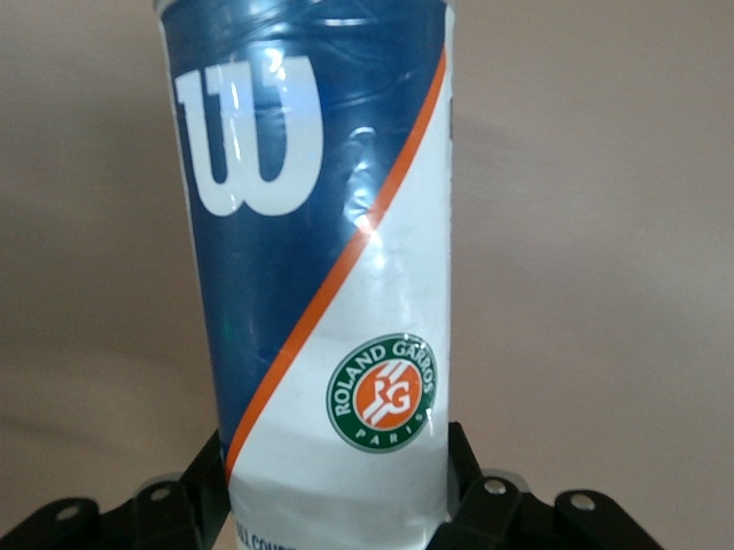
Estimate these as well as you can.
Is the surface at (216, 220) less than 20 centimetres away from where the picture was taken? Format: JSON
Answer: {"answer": true}
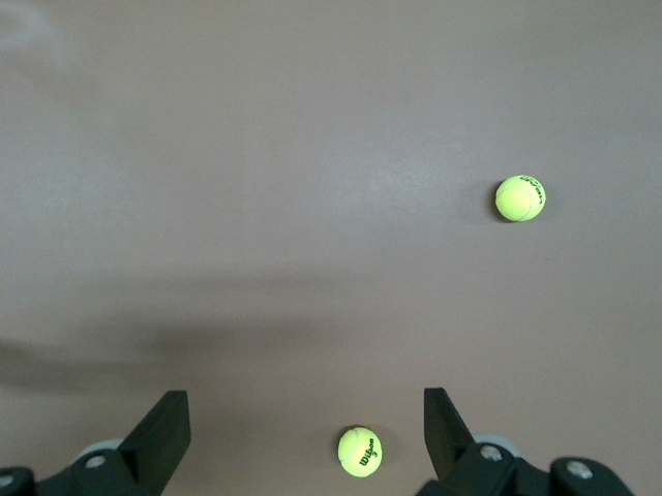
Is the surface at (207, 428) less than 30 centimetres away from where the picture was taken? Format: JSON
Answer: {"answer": false}
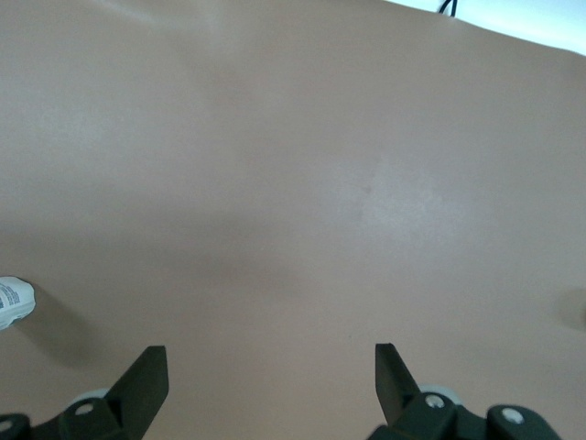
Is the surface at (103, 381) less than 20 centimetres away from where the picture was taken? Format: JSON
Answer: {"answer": false}
